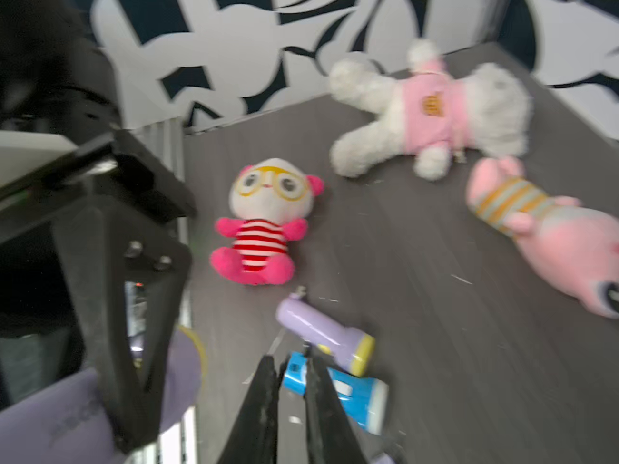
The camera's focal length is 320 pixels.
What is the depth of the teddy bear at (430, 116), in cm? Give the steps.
Physical size ≈ 21.4 cm
Opposite edges: (429, 41), (431, 180)
Size in the image = √((431 − 429)² + (180 − 41)²) = 139 px
Depth = focal length × physical size ÷ size in the image = 320 × 21.4 ÷ 139 = 49.3 cm
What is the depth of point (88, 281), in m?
0.110
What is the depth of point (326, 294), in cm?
44.6
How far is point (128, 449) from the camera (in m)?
0.107
